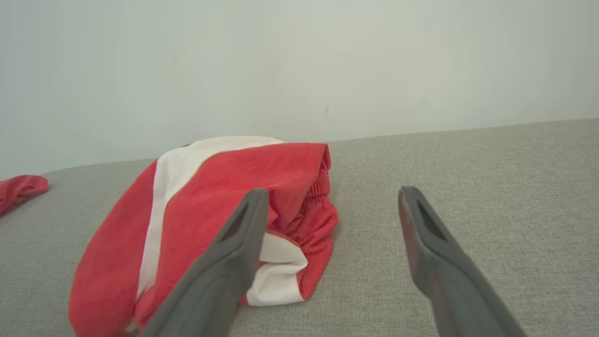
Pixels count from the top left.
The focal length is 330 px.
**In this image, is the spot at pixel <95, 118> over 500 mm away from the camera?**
yes

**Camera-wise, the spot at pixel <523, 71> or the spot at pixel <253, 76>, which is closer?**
the spot at pixel <523, 71>

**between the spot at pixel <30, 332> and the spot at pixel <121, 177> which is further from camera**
the spot at pixel <121, 177>

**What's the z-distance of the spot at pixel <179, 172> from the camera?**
approx. 234 mm

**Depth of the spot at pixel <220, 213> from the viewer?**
approx. 200 mm

